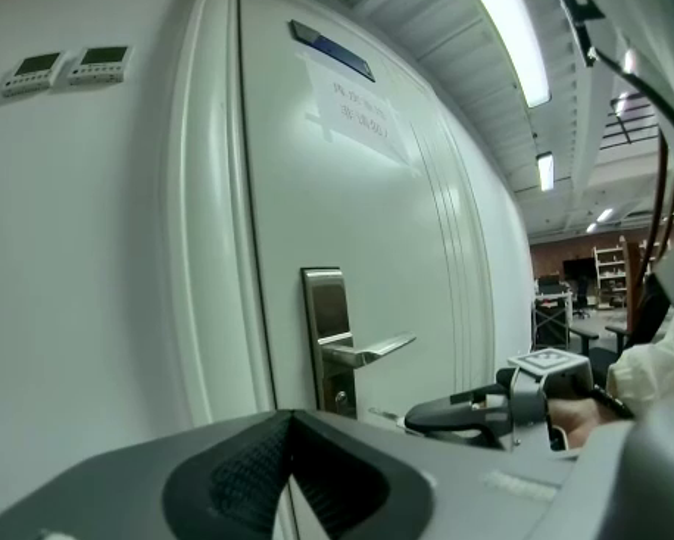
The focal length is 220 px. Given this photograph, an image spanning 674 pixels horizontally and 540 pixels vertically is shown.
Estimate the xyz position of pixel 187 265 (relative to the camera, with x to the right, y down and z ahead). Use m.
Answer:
(-0.144, -0.009, 0.186)

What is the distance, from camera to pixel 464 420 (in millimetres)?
169

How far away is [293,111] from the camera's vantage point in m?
0.350

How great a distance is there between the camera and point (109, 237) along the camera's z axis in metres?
0.153

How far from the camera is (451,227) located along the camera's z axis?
27.51 inches

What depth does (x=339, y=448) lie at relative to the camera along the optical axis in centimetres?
6.4

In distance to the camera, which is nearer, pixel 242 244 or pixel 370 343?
pixel 242 244

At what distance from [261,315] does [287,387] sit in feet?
0.327

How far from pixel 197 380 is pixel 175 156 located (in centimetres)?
24.0

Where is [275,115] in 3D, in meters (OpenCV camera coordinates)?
(-0.088, -0.254, 0.323)

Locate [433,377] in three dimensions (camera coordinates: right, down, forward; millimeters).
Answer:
(247, 255, 500)

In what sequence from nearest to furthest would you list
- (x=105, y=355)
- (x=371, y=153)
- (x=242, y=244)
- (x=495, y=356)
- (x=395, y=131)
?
(x=105, y=355)
(x=242, y=244)
(x=371, y=153)
(x=395, y=131)
(x=495, y=356)

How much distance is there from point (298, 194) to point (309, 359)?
0.234 m

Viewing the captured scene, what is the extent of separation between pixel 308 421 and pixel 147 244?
22.6 centimetres

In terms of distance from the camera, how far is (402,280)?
17.93 inches

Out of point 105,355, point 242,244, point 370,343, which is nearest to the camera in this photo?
point 105,355

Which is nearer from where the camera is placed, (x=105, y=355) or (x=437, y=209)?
(x=105, y=355)

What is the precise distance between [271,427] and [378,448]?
0.148 feet

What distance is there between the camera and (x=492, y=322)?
2.765 feet

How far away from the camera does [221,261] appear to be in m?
0.219

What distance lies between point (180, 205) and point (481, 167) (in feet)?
5.977

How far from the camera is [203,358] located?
0.178m

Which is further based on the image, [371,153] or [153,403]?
[371,153]
